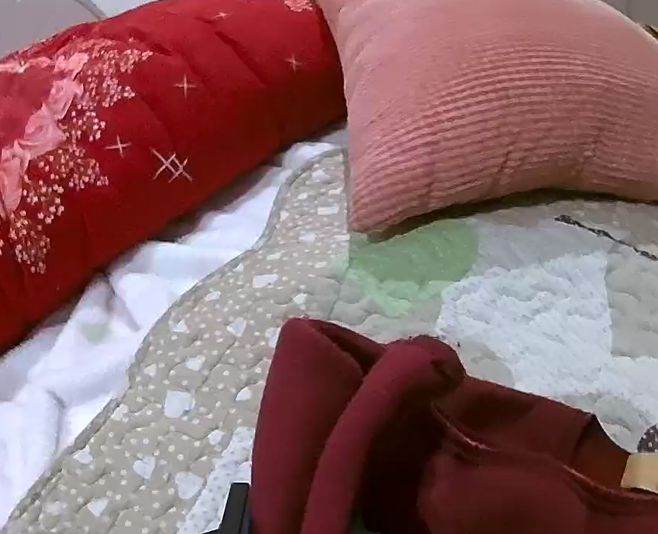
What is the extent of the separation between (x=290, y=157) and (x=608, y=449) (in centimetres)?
36.7

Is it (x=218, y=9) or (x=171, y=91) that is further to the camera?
(x=218, y=9)

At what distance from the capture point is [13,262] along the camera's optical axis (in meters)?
0.263

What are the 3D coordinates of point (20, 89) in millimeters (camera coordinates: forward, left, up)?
(330, 270, 187)

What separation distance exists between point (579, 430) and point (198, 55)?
40.9 centimetres

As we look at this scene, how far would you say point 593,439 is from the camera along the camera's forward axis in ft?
0.554

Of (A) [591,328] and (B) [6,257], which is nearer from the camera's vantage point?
(A) [591,328]

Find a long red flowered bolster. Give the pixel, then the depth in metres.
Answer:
[21,193], 0.273 metres

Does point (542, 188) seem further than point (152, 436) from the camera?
Yes

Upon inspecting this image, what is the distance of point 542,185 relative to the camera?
0.295m

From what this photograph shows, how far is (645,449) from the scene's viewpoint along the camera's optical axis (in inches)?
6.51

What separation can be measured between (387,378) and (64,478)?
0.631 feet

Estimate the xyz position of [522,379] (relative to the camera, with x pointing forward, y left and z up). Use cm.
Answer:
(21.1, -9.9, -5.2)

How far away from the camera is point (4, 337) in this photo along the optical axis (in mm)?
270

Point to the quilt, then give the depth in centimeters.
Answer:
(534, 302), 24.4 centimeters

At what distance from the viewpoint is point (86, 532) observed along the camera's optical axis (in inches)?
6.62

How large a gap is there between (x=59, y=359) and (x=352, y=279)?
204 mm

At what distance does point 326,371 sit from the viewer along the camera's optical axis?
10.5 centimetres

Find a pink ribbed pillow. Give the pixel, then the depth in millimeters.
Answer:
(521, 90), 256 millimeters

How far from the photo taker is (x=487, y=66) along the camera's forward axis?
0.863 feet
